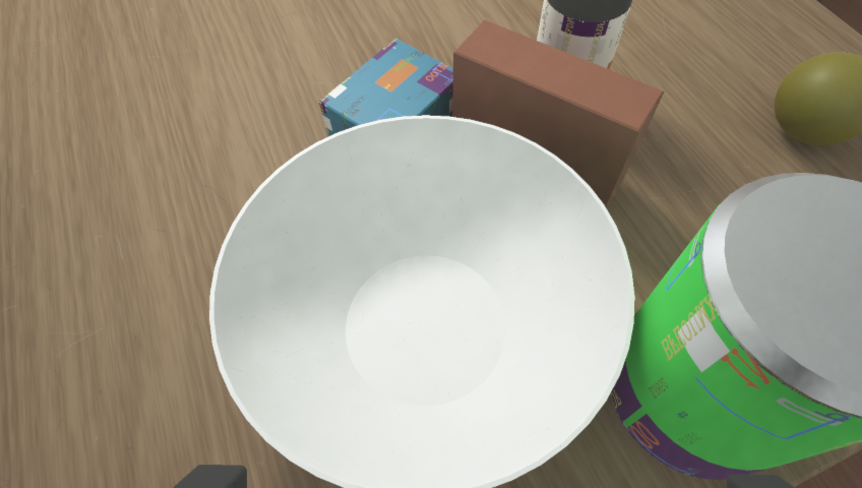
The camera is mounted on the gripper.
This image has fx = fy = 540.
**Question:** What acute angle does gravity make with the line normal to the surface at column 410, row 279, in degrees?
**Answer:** 0

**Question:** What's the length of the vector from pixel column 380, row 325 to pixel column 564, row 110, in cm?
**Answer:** 12.9

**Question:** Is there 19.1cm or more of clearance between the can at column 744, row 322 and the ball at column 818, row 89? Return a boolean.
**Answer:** False

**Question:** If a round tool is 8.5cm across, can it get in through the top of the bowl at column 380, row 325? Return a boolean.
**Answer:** True

